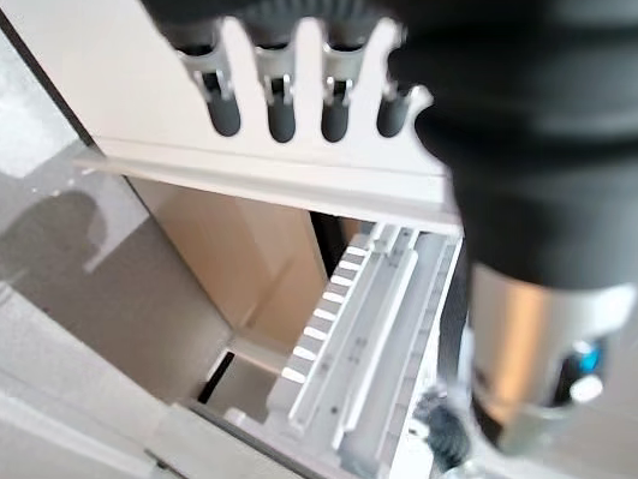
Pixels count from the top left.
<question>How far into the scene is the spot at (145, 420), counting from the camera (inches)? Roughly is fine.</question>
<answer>43</answer>
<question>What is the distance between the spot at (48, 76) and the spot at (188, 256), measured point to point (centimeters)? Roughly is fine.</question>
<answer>52</answer>
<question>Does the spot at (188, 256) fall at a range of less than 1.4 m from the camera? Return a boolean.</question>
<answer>true</answer>
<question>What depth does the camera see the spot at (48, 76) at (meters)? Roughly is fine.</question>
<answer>0.67</answer>
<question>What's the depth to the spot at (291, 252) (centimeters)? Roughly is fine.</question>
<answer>79</answer>
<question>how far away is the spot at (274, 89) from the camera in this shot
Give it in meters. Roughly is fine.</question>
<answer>0.15</answer>
